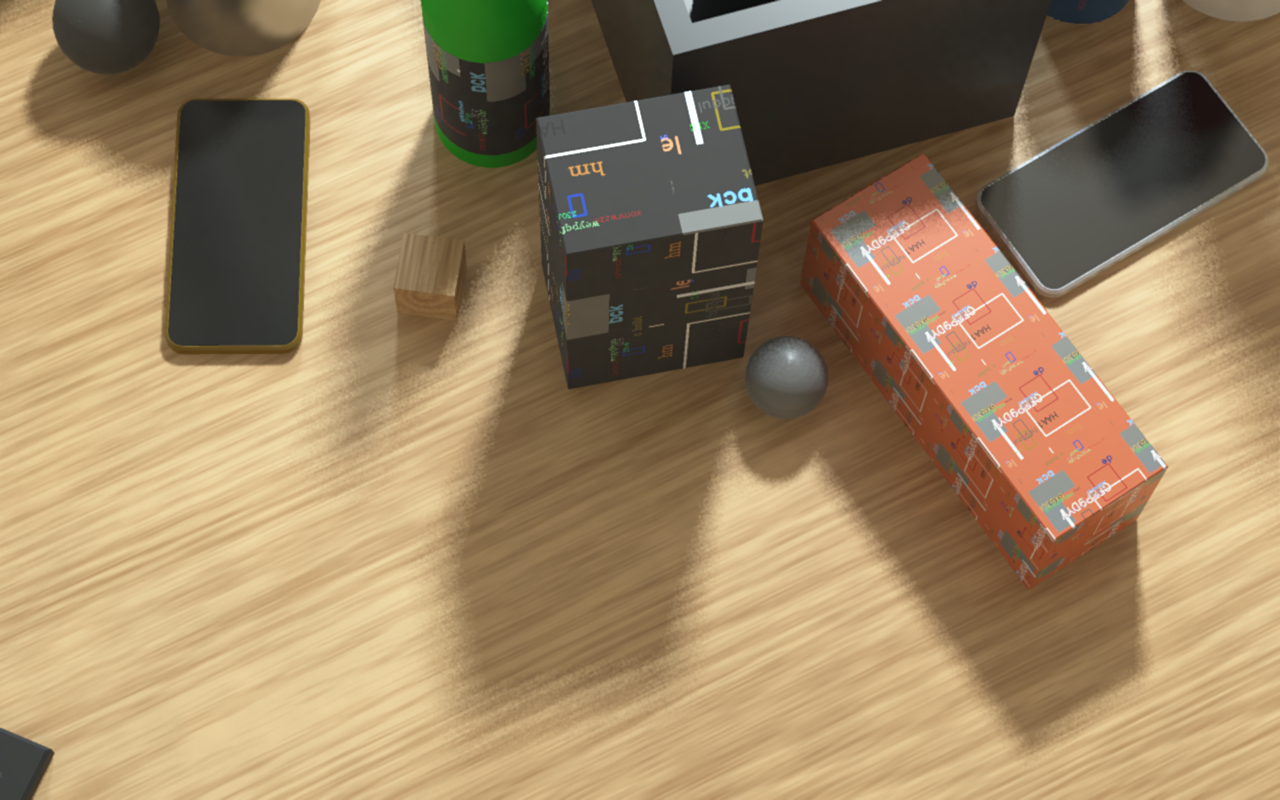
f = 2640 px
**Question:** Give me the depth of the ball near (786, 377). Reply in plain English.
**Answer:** Approximately 1.33 metres.

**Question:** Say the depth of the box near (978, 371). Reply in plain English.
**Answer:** Somewhere near 1.29 metres.

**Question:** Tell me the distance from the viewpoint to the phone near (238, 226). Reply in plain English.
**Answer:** 1.39 metres, roughly.

